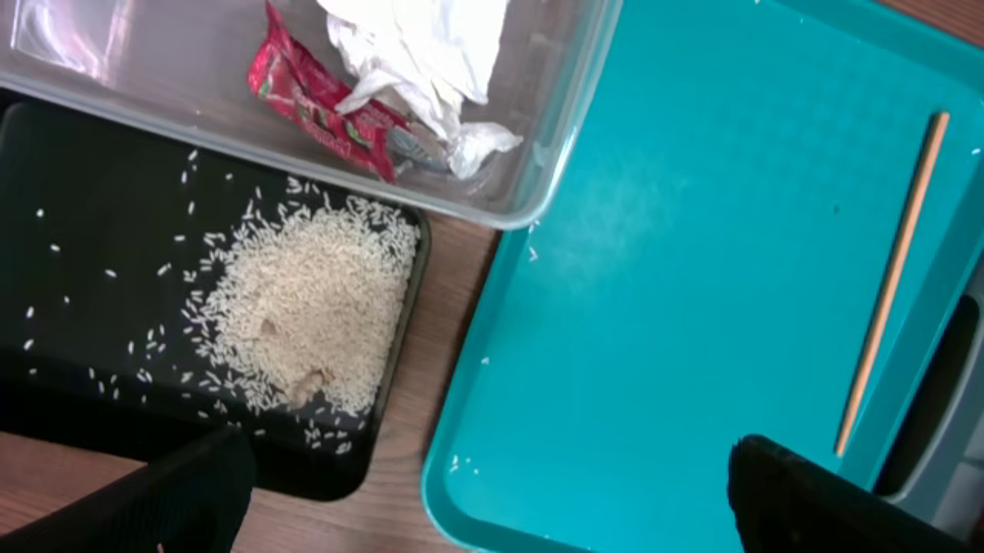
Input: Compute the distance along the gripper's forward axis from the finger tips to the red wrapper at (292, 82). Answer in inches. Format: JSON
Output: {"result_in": 7.8}
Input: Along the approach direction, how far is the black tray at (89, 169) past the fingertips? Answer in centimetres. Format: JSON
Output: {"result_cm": 22.1}
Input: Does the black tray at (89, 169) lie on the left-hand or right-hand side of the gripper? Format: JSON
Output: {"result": "left"}
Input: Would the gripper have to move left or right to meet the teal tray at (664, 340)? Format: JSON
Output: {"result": "right"}
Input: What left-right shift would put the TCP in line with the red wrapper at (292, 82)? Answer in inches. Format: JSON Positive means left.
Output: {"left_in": 4.0}
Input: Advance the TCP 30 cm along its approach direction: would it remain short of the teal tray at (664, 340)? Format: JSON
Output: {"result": false}
